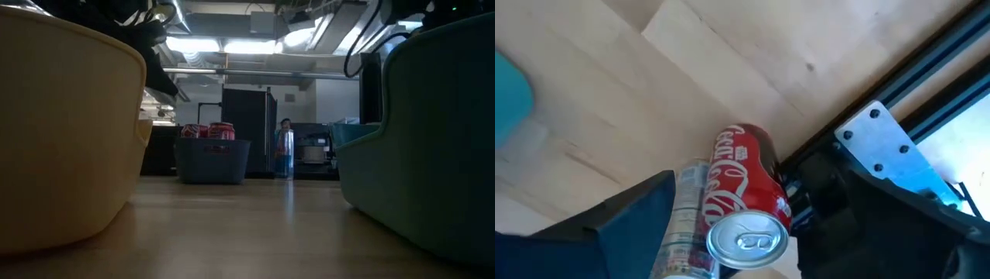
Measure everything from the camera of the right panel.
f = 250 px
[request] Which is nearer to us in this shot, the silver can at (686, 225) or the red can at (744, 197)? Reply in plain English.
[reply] It's the red can.
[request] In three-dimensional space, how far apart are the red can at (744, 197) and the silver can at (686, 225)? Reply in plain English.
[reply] 7.0 cm or so.
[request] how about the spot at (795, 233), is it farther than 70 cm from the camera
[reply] no
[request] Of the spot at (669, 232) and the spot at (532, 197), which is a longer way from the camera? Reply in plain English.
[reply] That would be the spot at (532, 197).
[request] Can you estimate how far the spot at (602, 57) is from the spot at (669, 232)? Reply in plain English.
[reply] About 16.5 cm apart.
